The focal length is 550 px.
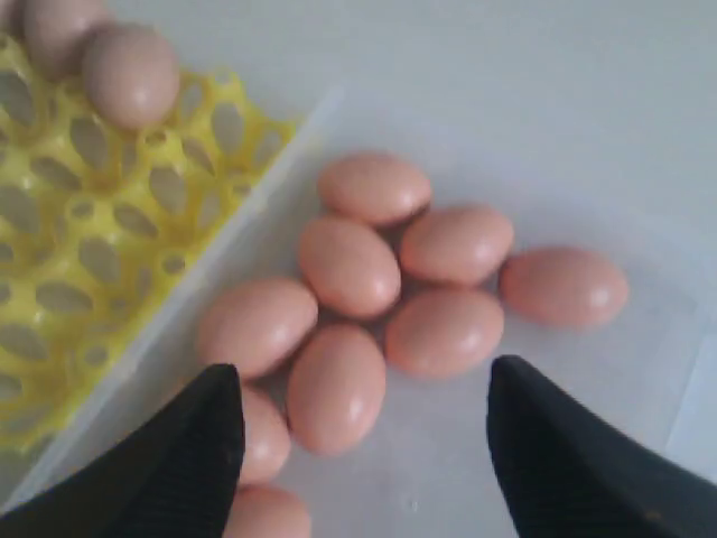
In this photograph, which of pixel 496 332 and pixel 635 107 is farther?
pixel 635 107

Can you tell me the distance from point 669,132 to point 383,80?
183 millimetres

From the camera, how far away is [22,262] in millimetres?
260

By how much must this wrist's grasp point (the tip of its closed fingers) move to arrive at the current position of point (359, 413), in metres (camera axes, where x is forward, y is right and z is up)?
(0.108, -0.001, -0.035)

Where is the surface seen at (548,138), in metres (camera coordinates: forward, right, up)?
(0.341, 0.118, 0.067)

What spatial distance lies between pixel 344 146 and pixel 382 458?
17.2cm

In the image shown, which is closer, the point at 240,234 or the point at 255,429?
the point at 255,429

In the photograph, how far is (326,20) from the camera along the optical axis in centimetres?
36.0

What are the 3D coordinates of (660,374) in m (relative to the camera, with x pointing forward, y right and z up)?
(0.288, 0.157, -0.066)

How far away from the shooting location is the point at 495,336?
0.25m

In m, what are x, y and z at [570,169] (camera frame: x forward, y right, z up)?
(0.333, 0.128, 0.046)

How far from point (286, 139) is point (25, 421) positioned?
0.565ft

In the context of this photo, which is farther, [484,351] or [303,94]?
[303,94]

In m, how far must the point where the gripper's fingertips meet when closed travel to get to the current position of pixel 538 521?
0.04

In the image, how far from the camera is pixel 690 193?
33.4 centimetres

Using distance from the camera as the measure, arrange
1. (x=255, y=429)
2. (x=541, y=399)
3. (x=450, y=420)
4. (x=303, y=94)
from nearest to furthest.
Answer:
(x=541, y=399) < (x=255, y=429) < (x=450, y=420) < (x=303, y=94)

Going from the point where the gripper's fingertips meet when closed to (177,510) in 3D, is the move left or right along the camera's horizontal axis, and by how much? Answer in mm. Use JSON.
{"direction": "left", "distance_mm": 28}

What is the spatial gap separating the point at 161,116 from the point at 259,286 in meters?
0.10

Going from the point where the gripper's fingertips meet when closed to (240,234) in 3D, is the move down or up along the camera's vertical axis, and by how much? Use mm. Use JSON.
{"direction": "up", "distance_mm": 40}

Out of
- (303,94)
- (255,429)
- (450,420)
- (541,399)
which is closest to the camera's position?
(541,399)

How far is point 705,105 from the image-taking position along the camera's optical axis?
0.36 meters

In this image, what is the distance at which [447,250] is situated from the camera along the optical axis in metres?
0.26

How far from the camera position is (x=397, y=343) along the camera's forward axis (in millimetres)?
248

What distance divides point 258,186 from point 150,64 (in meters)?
0.07

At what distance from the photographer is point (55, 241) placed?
25.9 centimetres

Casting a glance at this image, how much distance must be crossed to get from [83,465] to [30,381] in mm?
44

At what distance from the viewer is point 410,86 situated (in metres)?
0.35
